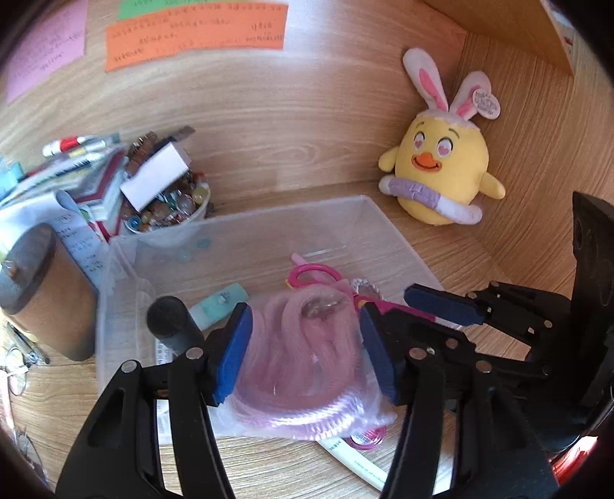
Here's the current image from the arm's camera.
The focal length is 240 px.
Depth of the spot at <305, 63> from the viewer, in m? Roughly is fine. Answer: about 0.22 m
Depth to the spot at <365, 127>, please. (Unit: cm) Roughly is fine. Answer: about 33 cm
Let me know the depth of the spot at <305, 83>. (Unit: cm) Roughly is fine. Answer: about 25 cm
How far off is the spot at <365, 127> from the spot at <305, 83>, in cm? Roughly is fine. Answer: about 12 cm
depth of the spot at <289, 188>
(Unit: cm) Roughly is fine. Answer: about 36 cm
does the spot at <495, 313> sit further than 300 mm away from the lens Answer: no
